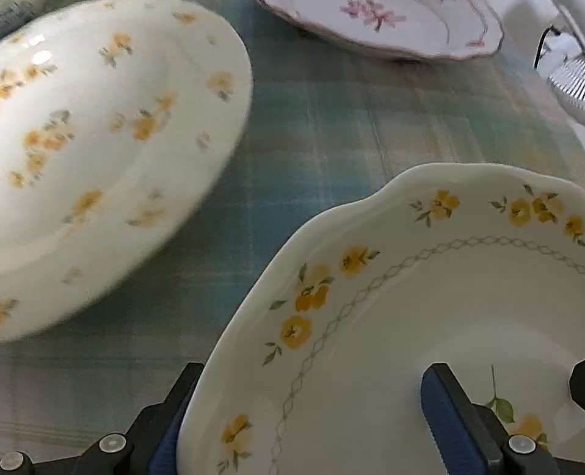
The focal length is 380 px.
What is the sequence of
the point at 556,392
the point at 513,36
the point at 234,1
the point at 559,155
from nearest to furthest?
1. the point at 556,392
2. the point at 559,155
3. the point at 234,1
4. the point at 513,36

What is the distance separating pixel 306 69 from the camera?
0.197 metres

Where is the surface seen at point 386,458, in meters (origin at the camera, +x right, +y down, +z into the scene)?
(0.029, 0.070, 0.102)

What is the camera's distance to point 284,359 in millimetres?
99

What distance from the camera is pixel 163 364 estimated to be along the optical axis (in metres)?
0.122

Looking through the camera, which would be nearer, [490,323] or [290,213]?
[490,323]

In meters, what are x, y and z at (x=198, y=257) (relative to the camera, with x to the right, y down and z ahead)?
(-0.036, 0.007, 0.141)

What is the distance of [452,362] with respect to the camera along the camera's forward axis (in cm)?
11.6

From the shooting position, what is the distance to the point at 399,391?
0.362 ft

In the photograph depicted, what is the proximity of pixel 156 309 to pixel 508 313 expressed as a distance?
0.431ft

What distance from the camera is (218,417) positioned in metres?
0.081

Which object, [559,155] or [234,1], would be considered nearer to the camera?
[559,155]

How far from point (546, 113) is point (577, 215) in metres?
0.139

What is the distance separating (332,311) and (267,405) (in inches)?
1.30

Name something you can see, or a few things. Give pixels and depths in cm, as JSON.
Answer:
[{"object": "checked tablecloth", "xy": [344, 112], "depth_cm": 18.2}, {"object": "pink-flowered plate", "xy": [374, 3], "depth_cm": 23.5}]

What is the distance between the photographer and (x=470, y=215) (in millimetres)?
118

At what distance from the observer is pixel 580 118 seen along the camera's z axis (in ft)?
1.409
